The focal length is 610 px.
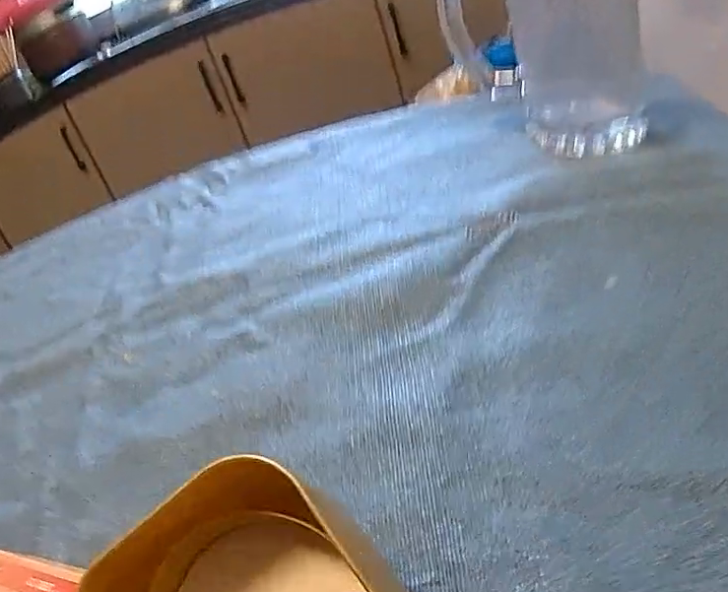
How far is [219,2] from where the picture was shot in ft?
4.47

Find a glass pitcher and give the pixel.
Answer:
(577, 34)

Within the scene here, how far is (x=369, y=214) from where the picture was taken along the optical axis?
0.34m

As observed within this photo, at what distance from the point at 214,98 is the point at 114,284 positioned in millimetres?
1060

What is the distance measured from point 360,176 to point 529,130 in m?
0.12

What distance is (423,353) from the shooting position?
0.761ft

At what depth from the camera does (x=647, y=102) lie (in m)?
0.40

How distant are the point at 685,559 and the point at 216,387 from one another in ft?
0.63

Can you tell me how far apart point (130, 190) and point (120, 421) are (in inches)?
51.22

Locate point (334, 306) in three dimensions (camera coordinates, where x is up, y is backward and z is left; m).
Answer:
(-0.005, -0.273, 0.013)

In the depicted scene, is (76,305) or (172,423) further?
(76,305)

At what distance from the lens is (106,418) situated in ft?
0.84

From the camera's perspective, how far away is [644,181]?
0.30m

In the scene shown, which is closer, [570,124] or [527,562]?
[527,562]

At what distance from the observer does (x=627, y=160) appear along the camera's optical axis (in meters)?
0.33

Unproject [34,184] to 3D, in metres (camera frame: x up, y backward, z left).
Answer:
(0.333, -1.375, 0.829)

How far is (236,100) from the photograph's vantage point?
4.312ft

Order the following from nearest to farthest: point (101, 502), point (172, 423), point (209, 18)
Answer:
1. point (101, 502)
2. point (172, 423)
3. point (209, 18)
